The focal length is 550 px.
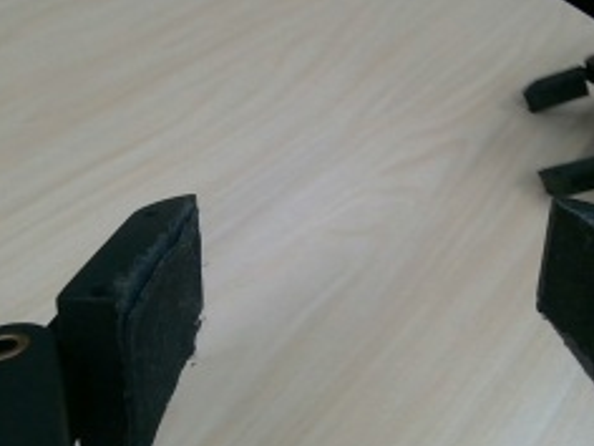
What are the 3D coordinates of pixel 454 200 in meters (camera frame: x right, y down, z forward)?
(0.098, -0.014, 0.333)

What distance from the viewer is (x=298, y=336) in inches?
10.80

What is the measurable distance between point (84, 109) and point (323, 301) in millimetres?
184

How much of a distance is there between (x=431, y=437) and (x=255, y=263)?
121 mm

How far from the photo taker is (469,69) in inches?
15.87

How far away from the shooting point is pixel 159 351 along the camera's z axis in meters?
0.079

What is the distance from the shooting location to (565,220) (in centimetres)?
9.0

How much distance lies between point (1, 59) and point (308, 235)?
222 mm

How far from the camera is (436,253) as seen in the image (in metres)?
0.311

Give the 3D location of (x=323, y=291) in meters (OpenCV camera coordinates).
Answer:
(0.014, 0.035, 0.289)

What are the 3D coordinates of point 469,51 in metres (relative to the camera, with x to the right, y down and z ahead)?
(0.135, -0.134, 0.414)

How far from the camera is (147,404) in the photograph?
7.5 cm

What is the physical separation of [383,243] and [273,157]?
84 millimetres

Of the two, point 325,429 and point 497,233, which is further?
point 497,233

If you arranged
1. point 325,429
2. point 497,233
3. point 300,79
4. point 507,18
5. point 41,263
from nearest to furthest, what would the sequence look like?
point 325,429 → point 41,263 → point 497,233 → point 300,79 → point 507,18

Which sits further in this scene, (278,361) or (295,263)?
(295,263)

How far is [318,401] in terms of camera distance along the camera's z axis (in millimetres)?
259

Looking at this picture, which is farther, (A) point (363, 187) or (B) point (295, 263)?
(A) point (363, 187)

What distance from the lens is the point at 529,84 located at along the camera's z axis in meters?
0.371

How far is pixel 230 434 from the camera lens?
24.7 cm

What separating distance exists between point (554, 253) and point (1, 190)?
0.938 ft

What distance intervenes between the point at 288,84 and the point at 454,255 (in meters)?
0.159

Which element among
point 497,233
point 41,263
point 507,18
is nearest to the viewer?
point 41,263
